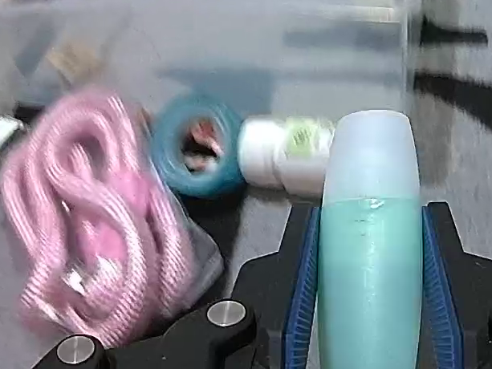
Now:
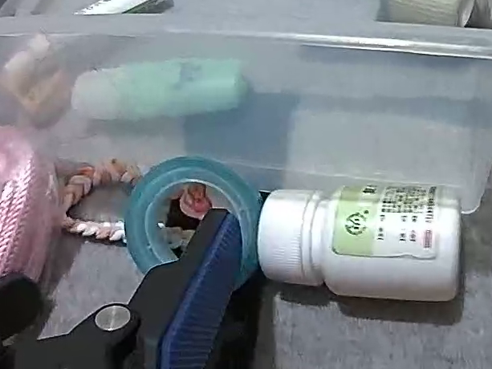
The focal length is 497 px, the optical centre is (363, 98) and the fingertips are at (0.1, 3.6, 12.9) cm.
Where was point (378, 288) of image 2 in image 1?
[313, 182]
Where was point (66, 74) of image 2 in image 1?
[99, 50]
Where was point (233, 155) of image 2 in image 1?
[226, 97]
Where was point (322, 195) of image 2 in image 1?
[281, 119]
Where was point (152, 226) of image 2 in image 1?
[171, 149]
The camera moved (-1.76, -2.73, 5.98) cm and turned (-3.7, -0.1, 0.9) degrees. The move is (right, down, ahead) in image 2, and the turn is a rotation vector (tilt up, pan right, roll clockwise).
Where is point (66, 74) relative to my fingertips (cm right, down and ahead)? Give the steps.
Match in image 1: (99, 50)
Lens distortion: too large to triangulate
Estimated depth ≈ 11.9 cm
Right of the camera ≈ -8.2 cm
Down from the camera ≈ -0.7 cm
Offset = (right, down, depth) - fingertips = (-8.2, -0.7, 11.9) - (0.1, 3.6, 12.9) = (-8.3, -4.3, -1.0) cm
Between the fingers? no
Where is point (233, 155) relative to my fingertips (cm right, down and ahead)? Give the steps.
Match in image 1: (226, 97)
Lens distortion: small
Without the rotation = (226, 97) rotated by (3.7, 0.1, -0.9) degrees = (226, 67)
Disparity in y = 67 - 155 = -88 px
Pixels from centre = 67 - 98 = -31 px
Depth = (focal length × move down - pixels from centre × move ahead) / disparity = (497 × (-2.73) - (-31) × 5.98) / (-88) = (-1356.81 - (-185.38)) / (-88) = -1171.43 / (-88) = 13.3 cm
Right of the camera = (x - centre x) × depth / focal length = (233 - 363) × 13.3 / 497 = -3.5 cm
Down from the camera = (y - centre y) × depth / focal length = (155 - 98) × 13.3 / 497 = 1.5 cm
Offset = (right, down, depth) - fingertips = (-3.5, 1.5, 13.3) - (0.1, 3.6, 12.9) = (-3.6, -2.1, 0.4) cm
Between the fingers? no
